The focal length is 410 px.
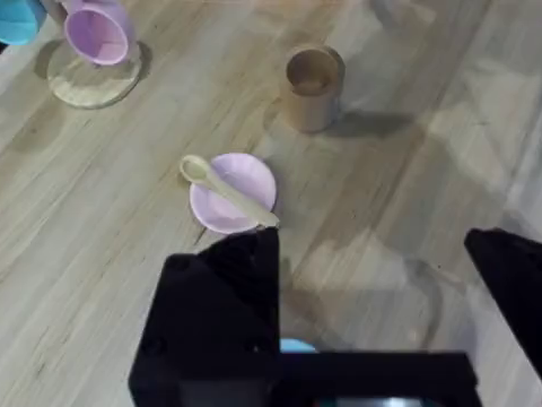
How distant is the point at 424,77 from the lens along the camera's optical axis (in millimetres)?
414

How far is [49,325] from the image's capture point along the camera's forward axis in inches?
14.12

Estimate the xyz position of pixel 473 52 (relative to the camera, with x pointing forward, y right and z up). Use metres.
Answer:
(0.419, 0.208, 0.155)

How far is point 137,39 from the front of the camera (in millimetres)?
459

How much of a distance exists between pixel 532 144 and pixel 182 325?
39.2 cm

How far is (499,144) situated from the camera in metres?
0.383

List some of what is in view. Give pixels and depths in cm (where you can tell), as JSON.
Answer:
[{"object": "container", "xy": [313, 86]}, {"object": "pink mug", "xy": [101, 32], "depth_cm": 38.7}, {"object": "pink plate", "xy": [247, 175], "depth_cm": 38.5}, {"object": "round-ended utensil", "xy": [224, 189], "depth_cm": 37.2}]

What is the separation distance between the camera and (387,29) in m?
0.438

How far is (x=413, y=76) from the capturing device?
16.37 inches

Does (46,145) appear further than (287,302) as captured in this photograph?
Yes

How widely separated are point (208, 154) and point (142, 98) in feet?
0.322

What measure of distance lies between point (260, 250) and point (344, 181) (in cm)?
25.2

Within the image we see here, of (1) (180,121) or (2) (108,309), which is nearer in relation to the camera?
(2) (108,309)

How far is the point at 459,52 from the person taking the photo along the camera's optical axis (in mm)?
421

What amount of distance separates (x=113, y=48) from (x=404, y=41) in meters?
0.293

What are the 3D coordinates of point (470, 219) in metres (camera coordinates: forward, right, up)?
(0.361, 0.177, -0.015)

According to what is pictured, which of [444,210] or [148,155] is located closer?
[444,210]

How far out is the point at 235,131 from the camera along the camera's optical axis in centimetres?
41.0
